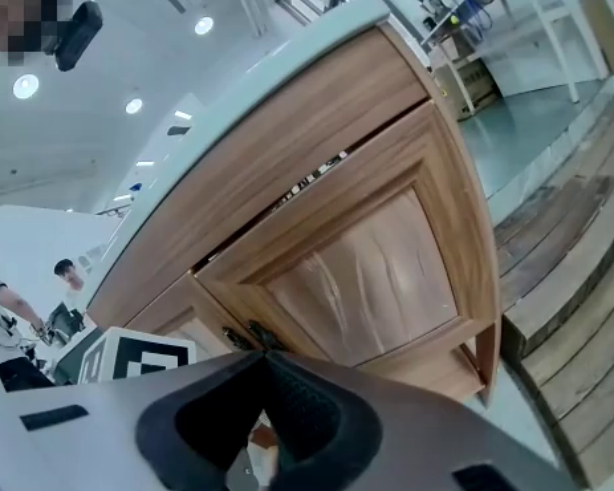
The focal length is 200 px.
Need to know the nearer one: point 147,102 or point 186,244. Answer: Point 186,244
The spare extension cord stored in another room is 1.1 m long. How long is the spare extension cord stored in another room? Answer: The spare extension cord is 1.1 m long.
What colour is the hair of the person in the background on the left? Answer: Black
Depth check: which is nearer the camera, point 288,210 or point 338,344? Answer: Point 288,210
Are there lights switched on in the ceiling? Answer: Yes, there are.
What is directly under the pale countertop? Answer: The wooden cabinet is under the pale countertop.
Which object has the greater depth, the cabinet located at 378,270 or point 159,153? Answer: Point 159,153
